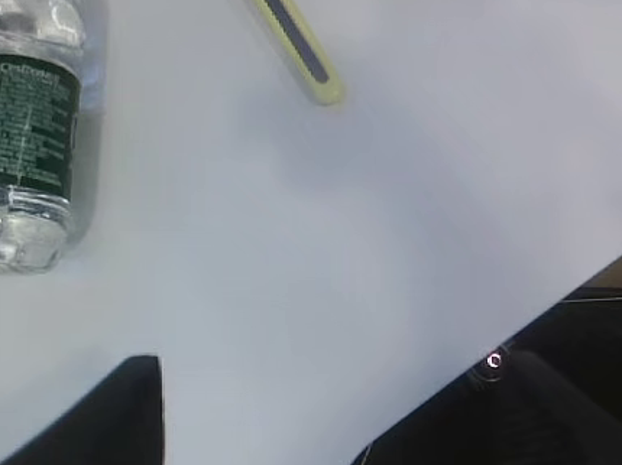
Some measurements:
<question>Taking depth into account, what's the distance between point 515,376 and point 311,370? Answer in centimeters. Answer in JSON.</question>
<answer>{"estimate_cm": 22.0}</answer>
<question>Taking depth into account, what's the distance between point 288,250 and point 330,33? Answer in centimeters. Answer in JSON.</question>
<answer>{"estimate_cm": 10.9}</answer>
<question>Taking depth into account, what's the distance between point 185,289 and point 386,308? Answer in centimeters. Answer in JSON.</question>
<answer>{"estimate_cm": 9.2}</answer>
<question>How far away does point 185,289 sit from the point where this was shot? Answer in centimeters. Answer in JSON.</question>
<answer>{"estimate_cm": 32.5}</answer>
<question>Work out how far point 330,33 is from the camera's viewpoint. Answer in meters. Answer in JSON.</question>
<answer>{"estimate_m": 0.347}</answer>
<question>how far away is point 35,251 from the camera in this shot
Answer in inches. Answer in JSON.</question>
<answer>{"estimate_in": 11.2}</answer>
